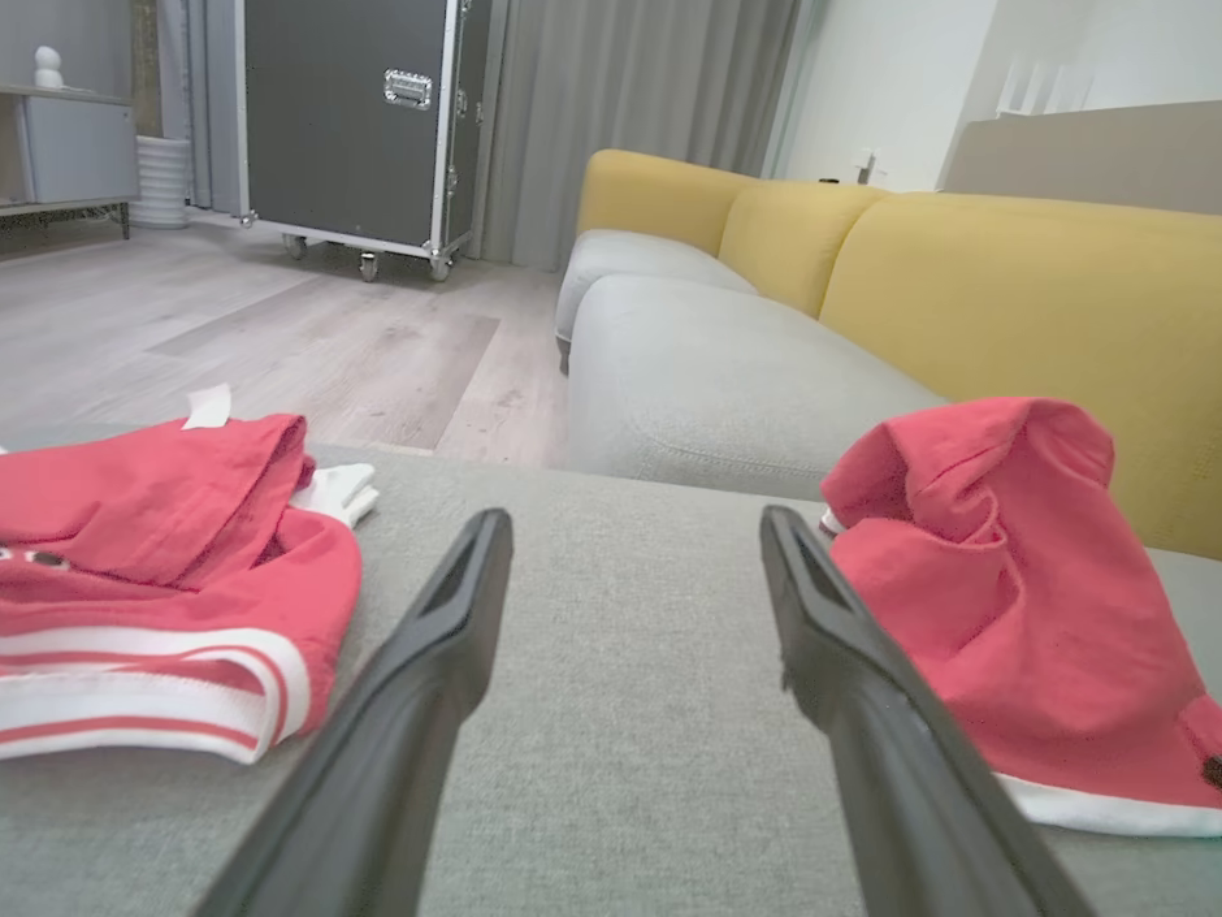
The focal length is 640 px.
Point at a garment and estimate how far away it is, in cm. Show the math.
Location: (992, 561)
Edge pixels: (929, 410), (1134, 834)
Size in the image = sqrt((1134 - 929)^2 + (834 - 410)^2) = 471 px
True size: about 17.9 cm
Distance from the camera = focal length * true size / size in the image = 640 * 17.9 / 471 = 24.3 cm
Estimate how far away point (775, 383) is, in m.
0.802
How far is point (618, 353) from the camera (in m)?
0.915
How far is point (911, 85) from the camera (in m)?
1.952
